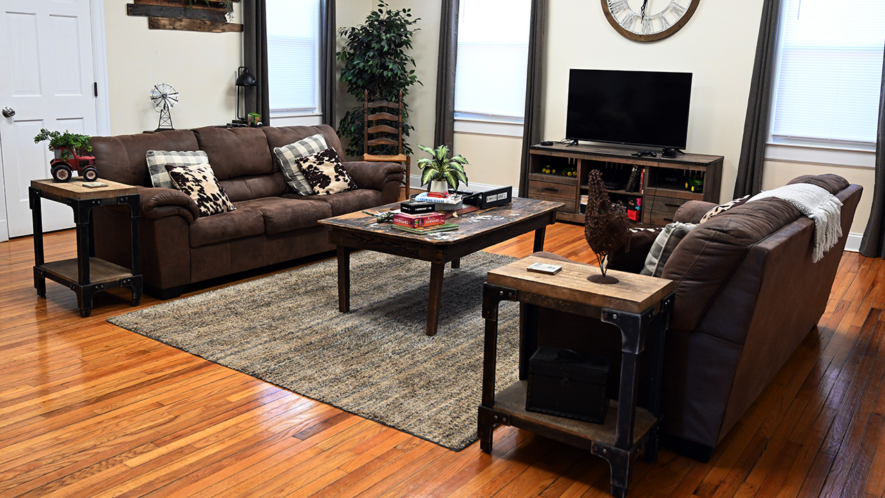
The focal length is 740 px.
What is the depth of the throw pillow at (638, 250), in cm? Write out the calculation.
Edges: (607, 268), (662, 228)
Real size ≈ 27.1 cm
Size in pixels = √((662 − 607)² + (268 − 228)²) = 68 px
Depth = focal length × real size ÷ size in pixels = 740 × 27.1 ÷ 68 = 294.9 cm
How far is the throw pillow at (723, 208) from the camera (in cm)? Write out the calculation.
Edges: (700, 219), (750, 195)
Real size ≈ 24.1 cm
Size in pixels = √((750 − 700)² + (219 − 195)²) = 55 px
Depth = focal length × real size ÷ size in pixels = 740 × 24.1 ÷ 55 = 324.3 cm
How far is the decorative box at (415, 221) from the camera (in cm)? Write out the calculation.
Edges: (392, 220), (445, 220)
Real size ≈ 28.1 cm
Size in pixels = 445 − 392 = 53 px
Depth = focal length × real size ÷ size in pixels = 740 × 28.1 ÷ 53 = 392.3 cm
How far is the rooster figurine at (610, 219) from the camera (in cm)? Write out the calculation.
Edges: (600, 171), (607, 284)
Real size ≈ 36.9 cm
Size in pixels = √((607 − 600)² + (284 − 171)²) = 113 px
Depth = focal length × real size ÷ size in pixels = 740 × 36.9 ÷ 113 = 241.6 cm
